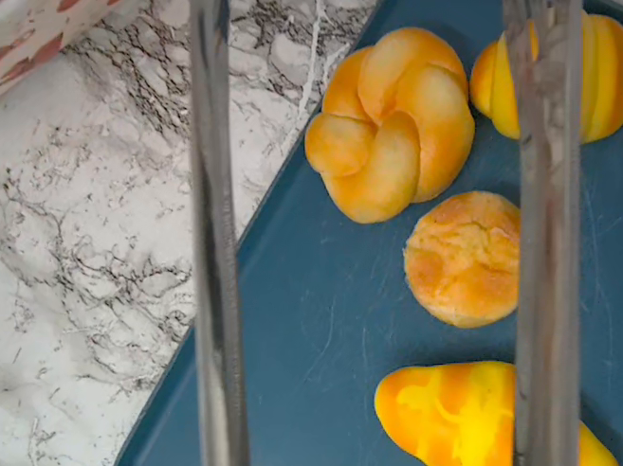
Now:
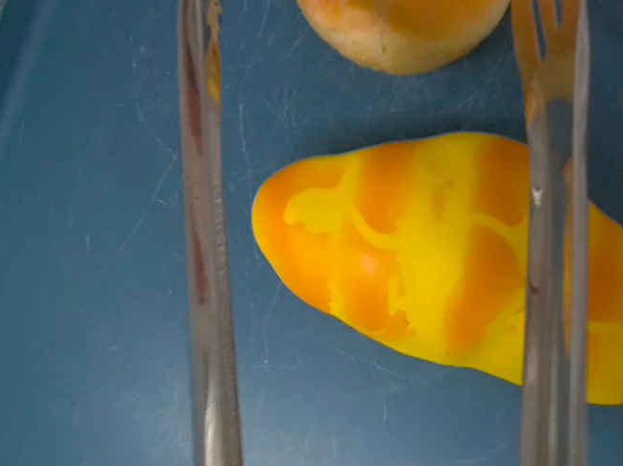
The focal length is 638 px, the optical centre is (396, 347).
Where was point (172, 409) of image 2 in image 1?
out of view
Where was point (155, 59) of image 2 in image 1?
[315, 298]
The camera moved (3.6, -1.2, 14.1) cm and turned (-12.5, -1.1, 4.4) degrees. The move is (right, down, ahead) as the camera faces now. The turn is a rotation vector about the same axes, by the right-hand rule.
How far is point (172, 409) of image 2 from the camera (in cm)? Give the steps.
Match in image 1: out of view, so can't triangulate
Depth by eye ≈ 22.2 cm
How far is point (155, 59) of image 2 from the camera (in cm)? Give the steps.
Match in image 1: (315, 298)
Lens distortion: small, but non-square pixels can throw off triangulation
Depth by eye ≈ 21.4 cm
